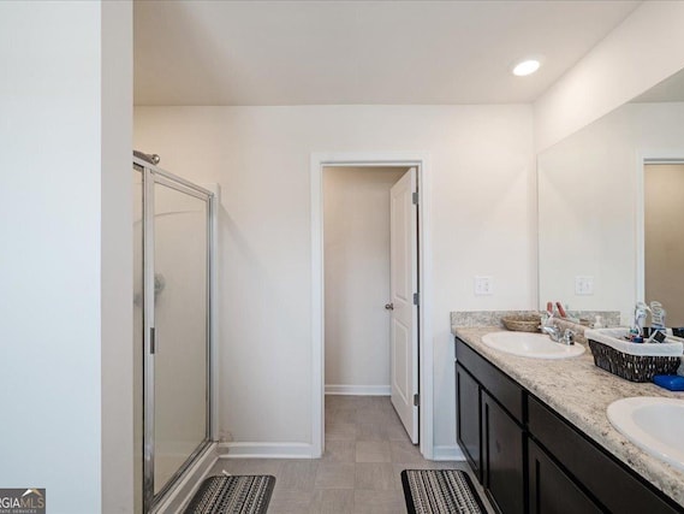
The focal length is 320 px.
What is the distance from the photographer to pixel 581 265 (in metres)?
1.74

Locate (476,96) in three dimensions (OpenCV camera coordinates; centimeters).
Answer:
(89, -105, 209)

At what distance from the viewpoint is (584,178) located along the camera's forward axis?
171cm

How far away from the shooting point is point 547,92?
6.53 ft

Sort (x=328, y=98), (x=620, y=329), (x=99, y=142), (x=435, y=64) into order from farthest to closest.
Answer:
(x=328, y=98) → (x=435, y=64) → (x=620, y=329) → (x=99, y=142)

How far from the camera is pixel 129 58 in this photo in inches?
46.4

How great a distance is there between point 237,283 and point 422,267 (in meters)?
1.29

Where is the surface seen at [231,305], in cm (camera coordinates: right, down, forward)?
(-76, 33, 228)

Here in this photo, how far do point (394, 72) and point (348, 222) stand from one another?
161 centimetres

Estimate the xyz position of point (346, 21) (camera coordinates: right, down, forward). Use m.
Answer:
(0.02, -1.06, 1.45)

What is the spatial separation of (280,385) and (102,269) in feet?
4.95

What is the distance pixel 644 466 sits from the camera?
0.71 metres

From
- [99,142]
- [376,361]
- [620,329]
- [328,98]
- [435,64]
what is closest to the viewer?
[99,142]

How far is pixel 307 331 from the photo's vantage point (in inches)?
88.4

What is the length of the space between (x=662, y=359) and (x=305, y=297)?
1.81 meters

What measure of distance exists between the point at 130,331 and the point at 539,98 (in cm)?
260

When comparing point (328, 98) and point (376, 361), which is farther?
point (376, 361)

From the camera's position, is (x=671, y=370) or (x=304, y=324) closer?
(x=671, y=370)

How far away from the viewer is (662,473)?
0.67 metres

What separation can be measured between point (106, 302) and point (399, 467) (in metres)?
1.94

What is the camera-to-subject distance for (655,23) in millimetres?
1244

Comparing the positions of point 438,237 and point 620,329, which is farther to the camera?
point 438,237

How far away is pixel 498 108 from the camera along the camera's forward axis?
2.17 meters
